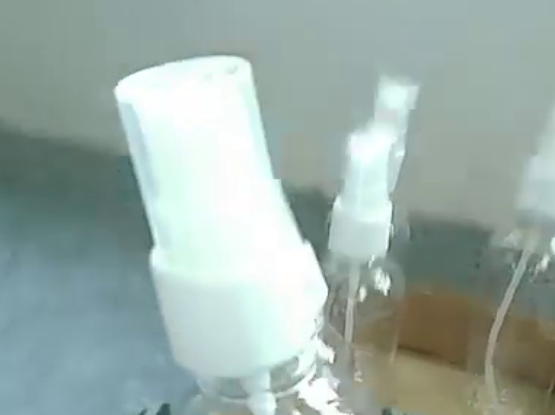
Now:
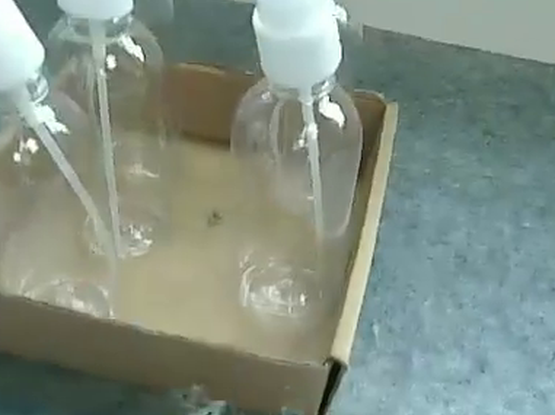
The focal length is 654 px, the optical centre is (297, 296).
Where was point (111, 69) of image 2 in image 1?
[362, 300]
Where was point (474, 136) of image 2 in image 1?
out of view
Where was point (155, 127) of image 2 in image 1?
[382, 342]
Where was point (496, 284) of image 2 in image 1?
out of view
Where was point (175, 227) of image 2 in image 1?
out of view
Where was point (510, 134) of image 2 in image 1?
out of view
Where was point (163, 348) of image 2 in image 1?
out of view
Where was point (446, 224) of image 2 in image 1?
out of view
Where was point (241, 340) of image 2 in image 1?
out of view
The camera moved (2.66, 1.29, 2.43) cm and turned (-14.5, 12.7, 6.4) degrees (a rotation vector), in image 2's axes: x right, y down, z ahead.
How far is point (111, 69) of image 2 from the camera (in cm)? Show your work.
In image 1: (362, 300)
Lens distortion: small
Without the rotation = (362, 300) rotated by (14.5, -12.7, -6.4) degrees = (206, 131)
Disparity in x = 206 − 111 = 95 px
Pixels from centre = 206 − 297 = -91 px
Depth = (focal length × move right − pixels from centre × move ahead) ÷ disparity = (654 × 2.66 − (-91) × 2.43) ÷ 95 = (1739.64 − (-221.13)) ÷ 95 = 1960.77 ÷ 95 = 20.6 cm
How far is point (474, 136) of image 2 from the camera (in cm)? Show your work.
In image 1: out of view, so can't triangulate
Depth ≈ 35.7 cm
